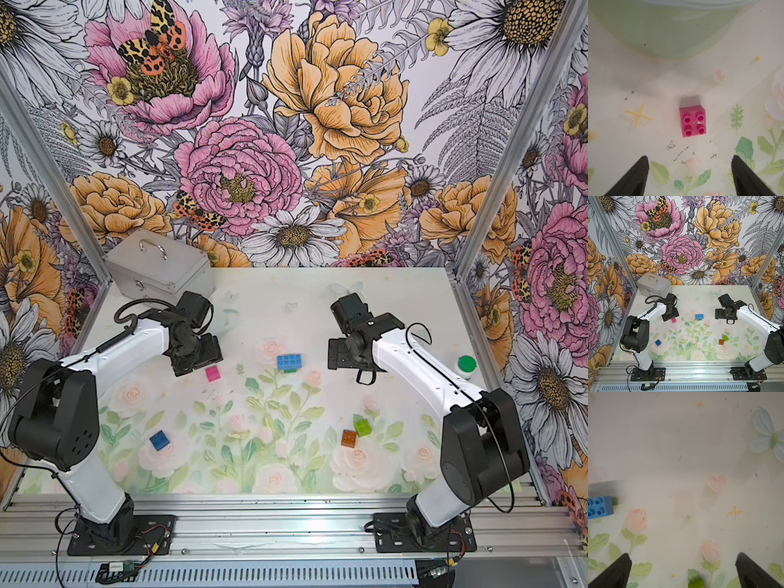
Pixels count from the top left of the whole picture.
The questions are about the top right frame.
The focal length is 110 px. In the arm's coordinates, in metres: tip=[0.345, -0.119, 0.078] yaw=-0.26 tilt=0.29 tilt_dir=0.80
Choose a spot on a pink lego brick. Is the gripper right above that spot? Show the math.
Pink lego brick: pixel (693, 121)
Spot straight below the gripper: (685, 133)
Error right in the picture ~ 0.010 m
Error up in the picture ~ 0.013 m
Picture right, in the arm's axes = (cos(yaw), sin(yaw)) = (cos(-0.26), sin(-0.26)) = (0.966, -0.257)
Picture up, in the arm's axes = (-sin(yaw), cos(yaw)) = (0.257, 0.966)
Move = error right * picture right + error up * picture up = 0.010 * (0.966, -0.257) + 0.013 * (0.257, 0.966) = (0.013, 0.010) m
New position = tip + move = (0.345, -0.119) + (0.013, 0.010) = (0.358, -0.109) m
Length of the move = sqrt(0.013**2 + 0.010**2) = 0.016 m
Lined up (within 0.02 m)? 0.016 < 0.02, so yes
